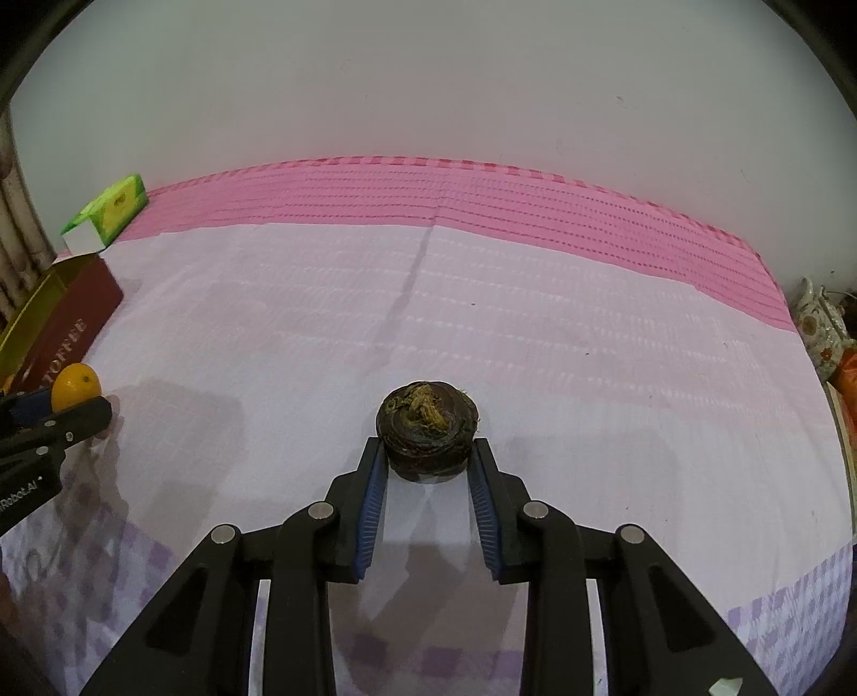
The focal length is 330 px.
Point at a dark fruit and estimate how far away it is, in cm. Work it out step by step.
Location: (427, 429)
Edge pixels: (376, 431), (475, 431)
Size in pixels = 475 - 376 = 99 px
True size ≈ 3.5 cm
Depth = focal length · true size / size in pixels = 330 · 3.5 / 99 = 11.7 cm
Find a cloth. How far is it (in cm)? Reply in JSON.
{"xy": [589, 348], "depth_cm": 17.0}
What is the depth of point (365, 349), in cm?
16.6
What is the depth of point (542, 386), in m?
0.154
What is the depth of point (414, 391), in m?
0.120
